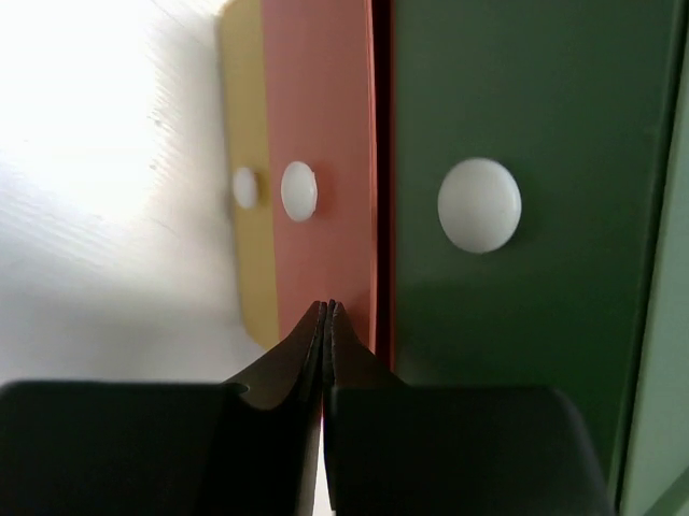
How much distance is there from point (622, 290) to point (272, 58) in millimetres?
144

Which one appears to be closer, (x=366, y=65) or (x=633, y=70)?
(x=633, y=70)

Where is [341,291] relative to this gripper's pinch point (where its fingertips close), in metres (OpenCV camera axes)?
(0.005, -0.007, -0.001)

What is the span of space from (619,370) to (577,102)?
5.3 cm

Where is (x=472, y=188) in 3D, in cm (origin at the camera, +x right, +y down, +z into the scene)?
(2.9, -1.7, 9.6)

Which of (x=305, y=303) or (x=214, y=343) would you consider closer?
(x=305, y=303)

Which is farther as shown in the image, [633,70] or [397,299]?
[397,299]

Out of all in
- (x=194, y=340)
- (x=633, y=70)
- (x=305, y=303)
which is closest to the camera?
(x=633, y=70)

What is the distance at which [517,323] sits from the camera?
0.099 metres

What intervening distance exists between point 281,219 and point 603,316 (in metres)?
0.125

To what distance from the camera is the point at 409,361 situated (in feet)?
0.435

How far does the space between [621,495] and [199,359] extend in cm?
22.4

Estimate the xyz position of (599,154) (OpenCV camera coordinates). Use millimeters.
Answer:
(49, -21, 80)

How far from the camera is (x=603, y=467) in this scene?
3.49 inches

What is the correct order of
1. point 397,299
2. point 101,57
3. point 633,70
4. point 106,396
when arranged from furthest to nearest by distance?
point 101,57
point 397,299
point 633,70
point 106,396

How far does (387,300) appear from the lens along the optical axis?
13.6 cm

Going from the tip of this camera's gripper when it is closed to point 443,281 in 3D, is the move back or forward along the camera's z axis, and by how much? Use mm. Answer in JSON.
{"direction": "back", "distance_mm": 34}

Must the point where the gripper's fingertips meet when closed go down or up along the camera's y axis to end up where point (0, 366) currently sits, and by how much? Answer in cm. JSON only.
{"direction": "down", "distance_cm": 3.2}

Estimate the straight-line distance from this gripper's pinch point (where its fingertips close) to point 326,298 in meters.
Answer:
0.009

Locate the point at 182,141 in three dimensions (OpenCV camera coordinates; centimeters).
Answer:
(-8.9, -6.8, 23.0)

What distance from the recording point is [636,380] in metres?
0.082

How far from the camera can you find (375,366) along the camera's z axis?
0.090 metres

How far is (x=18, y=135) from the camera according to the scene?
0.623ft

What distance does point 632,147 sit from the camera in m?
0.076

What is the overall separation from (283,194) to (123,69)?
0.124 meters

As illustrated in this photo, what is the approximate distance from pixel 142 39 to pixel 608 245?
0.754 ft

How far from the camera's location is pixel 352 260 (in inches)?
5.52
